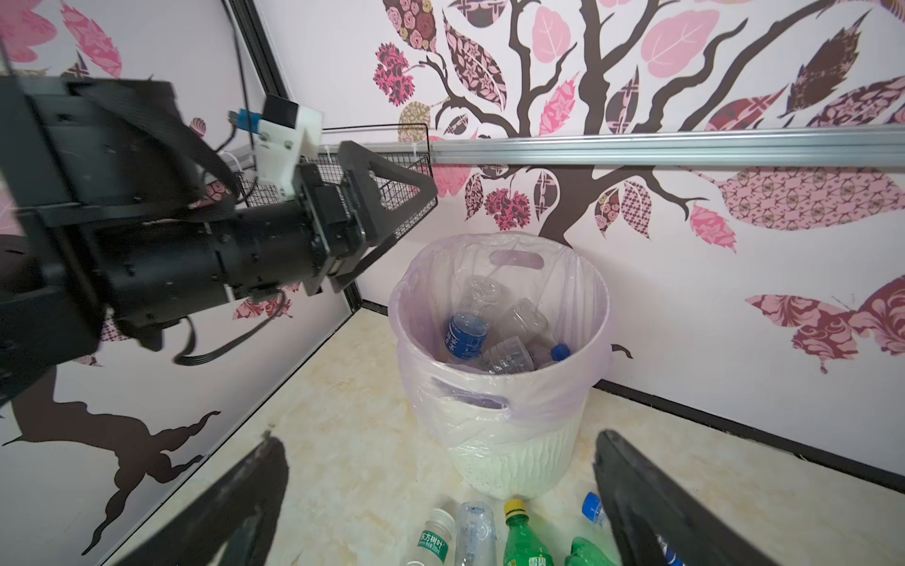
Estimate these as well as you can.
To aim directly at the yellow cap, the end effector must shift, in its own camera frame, down.
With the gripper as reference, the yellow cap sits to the right.
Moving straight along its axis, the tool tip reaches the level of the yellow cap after nineteen centimetres.
